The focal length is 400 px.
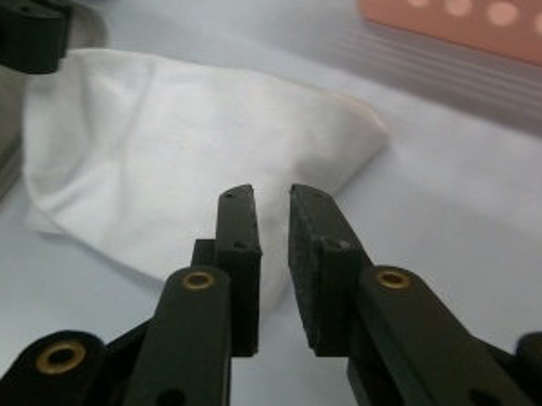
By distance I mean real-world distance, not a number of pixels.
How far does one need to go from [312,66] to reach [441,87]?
5.5cm

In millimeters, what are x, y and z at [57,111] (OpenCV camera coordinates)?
(-96, -41, 168)

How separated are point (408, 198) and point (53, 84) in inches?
6.14

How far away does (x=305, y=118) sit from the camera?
0.151 metres

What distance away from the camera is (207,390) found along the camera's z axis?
0.047 meters

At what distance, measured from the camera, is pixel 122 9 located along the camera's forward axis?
0.762 feet

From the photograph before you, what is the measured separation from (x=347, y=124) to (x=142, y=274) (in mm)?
103

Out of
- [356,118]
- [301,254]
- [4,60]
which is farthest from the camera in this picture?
[356,118]

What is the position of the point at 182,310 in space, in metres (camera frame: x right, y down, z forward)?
(-0.014, 0.017, 0.060)

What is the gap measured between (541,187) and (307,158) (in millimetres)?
79

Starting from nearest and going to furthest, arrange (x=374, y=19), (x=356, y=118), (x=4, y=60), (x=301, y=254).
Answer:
(x=301, y=254) < (x=4, y=60) < (x=356, y=118) < (x=374, y=19)

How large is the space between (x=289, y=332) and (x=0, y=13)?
5.50 inches

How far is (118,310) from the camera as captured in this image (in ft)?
0.525

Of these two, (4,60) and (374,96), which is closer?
(4,60)

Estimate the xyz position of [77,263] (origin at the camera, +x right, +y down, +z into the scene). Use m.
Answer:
(-0.089, 0.028, 0.174)

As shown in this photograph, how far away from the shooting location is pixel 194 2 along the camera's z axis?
218mm

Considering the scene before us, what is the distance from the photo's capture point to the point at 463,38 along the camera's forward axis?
16.0 cm

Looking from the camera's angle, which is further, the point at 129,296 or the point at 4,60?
the point at 129,296

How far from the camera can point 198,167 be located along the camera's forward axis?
0.158 m

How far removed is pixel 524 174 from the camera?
14.2 cm

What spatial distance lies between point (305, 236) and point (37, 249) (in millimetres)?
155

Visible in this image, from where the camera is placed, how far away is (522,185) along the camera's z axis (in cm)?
14.1

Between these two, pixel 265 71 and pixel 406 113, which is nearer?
pixel 406 113
